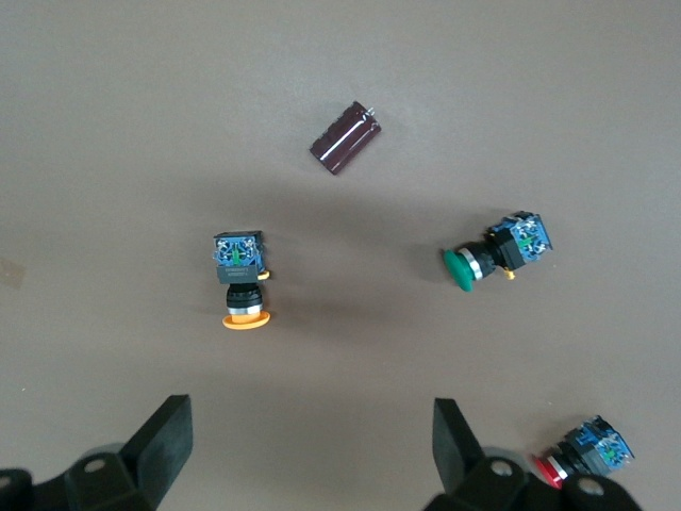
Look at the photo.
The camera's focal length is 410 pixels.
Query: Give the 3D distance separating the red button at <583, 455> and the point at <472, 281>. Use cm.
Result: 19.1 cm
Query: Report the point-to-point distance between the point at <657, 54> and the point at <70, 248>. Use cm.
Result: 50.2 cm
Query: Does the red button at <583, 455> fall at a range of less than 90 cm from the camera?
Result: Yes
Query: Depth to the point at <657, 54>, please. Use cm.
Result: 31.4 cm
